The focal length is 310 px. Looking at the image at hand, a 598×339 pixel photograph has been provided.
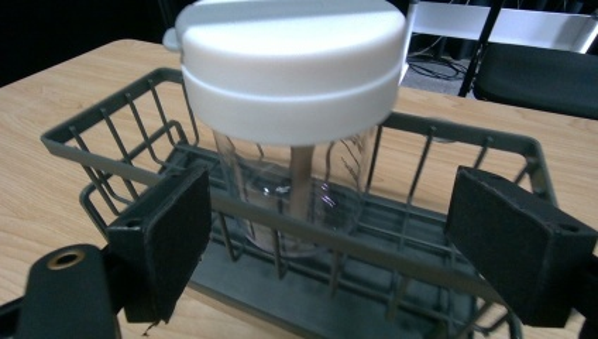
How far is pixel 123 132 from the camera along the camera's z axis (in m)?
0.336

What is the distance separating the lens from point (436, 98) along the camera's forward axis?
0.385 meters

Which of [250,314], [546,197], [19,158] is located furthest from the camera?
[19,158]

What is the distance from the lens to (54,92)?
1.329ft

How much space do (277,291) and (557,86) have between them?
2.975 feet

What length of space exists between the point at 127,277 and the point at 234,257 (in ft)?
0.389

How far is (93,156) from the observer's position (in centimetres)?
14.3

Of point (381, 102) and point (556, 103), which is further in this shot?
point (556, 103)

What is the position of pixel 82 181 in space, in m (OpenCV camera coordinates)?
(-0.197, 0.011, 0.277)

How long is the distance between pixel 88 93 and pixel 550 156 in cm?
54.3

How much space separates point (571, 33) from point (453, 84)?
502mm

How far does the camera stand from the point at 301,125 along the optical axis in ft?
0.307

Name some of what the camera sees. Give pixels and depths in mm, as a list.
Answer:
- basket (120, 163): 138 mm
- jar (296, 141): 97 mm

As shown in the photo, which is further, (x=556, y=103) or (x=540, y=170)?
(x=556, y=103)

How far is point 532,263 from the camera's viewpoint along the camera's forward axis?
64mm

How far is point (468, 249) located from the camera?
0.086m

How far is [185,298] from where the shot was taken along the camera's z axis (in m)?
0.194

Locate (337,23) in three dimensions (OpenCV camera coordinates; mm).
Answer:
(13, -47, 98)
